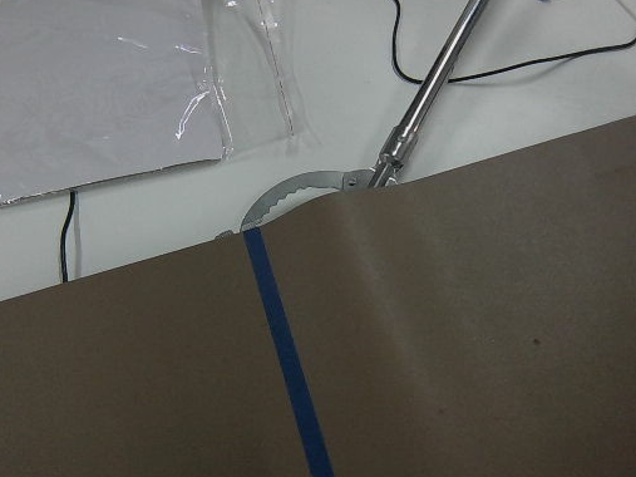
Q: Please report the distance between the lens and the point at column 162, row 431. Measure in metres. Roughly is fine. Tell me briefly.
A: Looking through the camera, the point at column 162, row 431 is about 0.28m away.
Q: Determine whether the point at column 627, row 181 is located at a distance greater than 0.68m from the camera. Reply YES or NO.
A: NO
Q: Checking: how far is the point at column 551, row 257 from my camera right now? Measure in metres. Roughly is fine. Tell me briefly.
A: The distance from the camera to the point at column 551, row 257 is 0.32m.
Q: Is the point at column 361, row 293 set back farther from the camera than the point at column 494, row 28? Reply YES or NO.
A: NO
